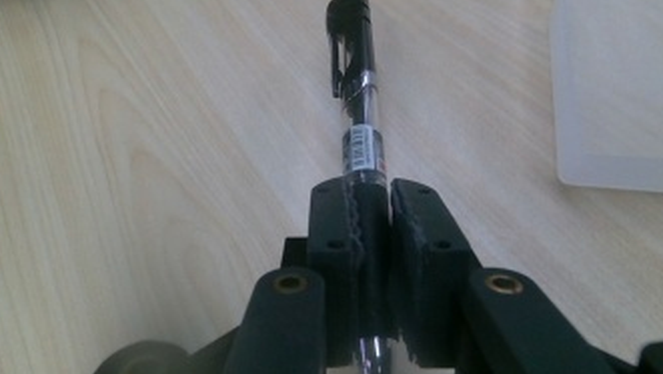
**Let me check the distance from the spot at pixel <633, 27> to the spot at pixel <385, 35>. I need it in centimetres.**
9.4 cm

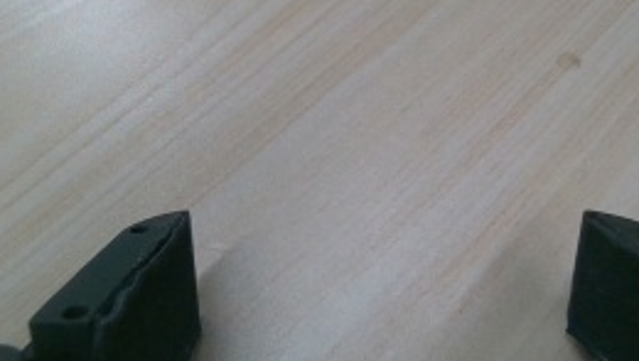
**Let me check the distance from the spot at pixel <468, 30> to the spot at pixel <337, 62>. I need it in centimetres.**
3.7 cm

